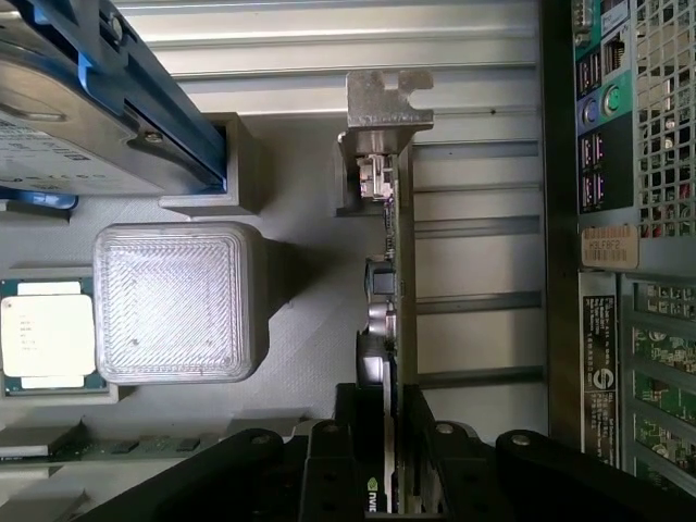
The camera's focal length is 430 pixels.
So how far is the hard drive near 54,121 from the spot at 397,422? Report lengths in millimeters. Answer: 134
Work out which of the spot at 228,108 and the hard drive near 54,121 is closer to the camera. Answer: hard drive near 54,121
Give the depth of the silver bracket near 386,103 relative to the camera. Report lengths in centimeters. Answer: 11.5
